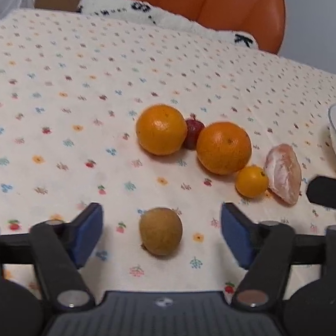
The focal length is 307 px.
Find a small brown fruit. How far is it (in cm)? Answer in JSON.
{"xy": [160, 231], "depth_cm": 16.0}
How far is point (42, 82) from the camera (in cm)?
27.4
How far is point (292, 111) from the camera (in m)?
0.38
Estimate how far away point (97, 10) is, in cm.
71.4
